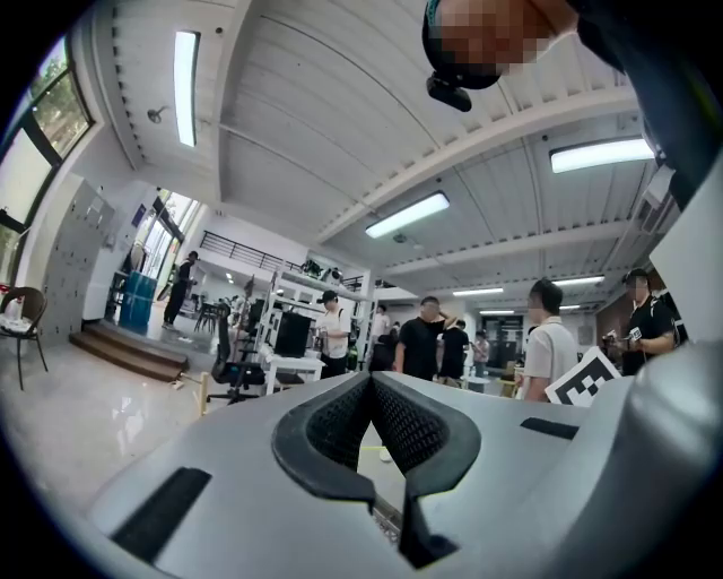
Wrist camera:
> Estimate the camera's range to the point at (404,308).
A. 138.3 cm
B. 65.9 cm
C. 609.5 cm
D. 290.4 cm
C
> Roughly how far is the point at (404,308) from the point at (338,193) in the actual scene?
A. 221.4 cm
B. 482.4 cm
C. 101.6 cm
B
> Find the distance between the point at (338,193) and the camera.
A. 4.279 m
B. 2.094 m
B
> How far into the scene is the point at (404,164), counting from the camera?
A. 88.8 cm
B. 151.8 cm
B
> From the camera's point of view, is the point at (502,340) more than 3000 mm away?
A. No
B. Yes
B
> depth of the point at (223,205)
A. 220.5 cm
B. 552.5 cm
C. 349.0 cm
A
